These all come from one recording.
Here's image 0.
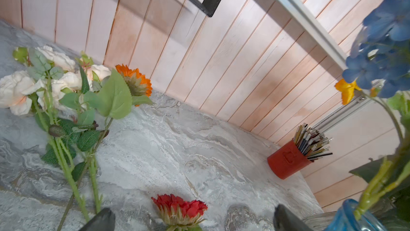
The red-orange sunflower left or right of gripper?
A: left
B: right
A
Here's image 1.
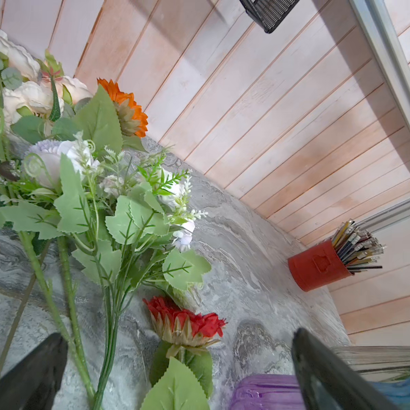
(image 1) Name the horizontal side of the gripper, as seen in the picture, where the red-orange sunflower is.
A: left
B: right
A
